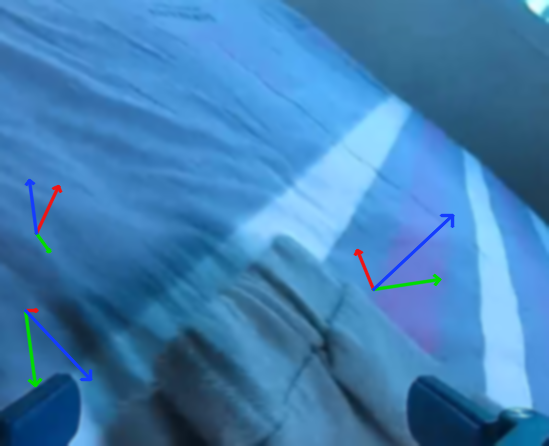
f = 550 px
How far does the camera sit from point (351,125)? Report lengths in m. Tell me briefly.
It's roughly 0.699 m from the lens.
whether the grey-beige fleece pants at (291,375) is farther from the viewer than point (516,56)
no
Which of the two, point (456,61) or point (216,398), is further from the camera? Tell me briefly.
I'd go with point (456,61).
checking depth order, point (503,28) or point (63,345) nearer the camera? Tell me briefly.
Point (63,345) is in front.
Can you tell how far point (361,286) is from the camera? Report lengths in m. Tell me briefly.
Maybe 0.370 m.
